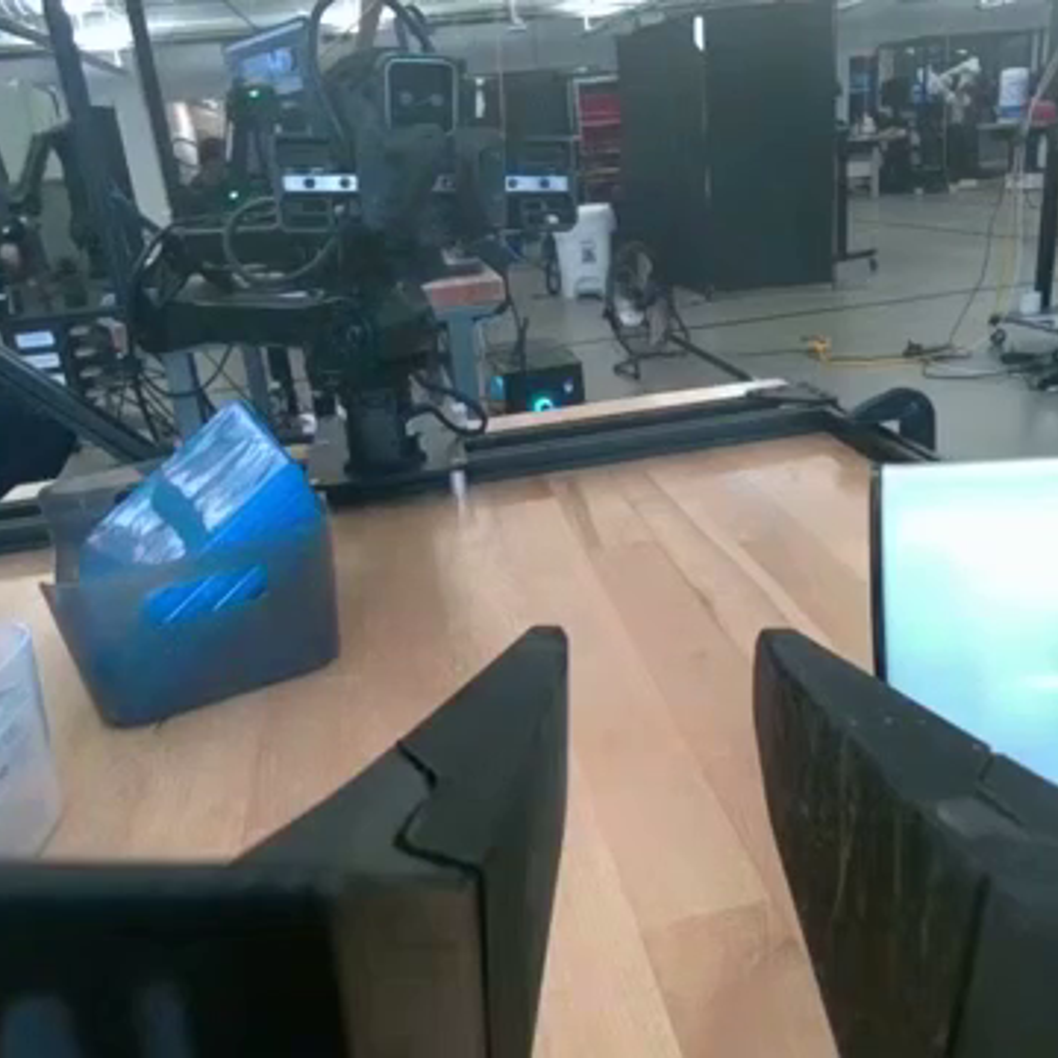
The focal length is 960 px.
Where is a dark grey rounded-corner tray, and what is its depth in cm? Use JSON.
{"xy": [207, 636], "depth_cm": 45.7}
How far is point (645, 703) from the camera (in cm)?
43.5
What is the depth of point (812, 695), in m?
0.087
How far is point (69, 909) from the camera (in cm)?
3.5
